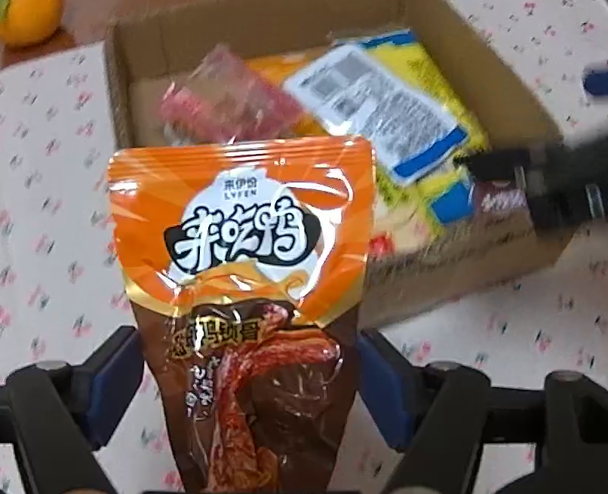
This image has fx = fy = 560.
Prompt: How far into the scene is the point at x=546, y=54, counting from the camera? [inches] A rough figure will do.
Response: roughly 19 inches

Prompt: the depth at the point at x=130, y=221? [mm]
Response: roughly 151 millimeters

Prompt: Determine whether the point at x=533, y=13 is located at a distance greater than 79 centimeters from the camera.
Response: no

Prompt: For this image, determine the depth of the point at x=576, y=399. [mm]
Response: roughly 90 millimeters

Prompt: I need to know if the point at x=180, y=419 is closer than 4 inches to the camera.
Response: no

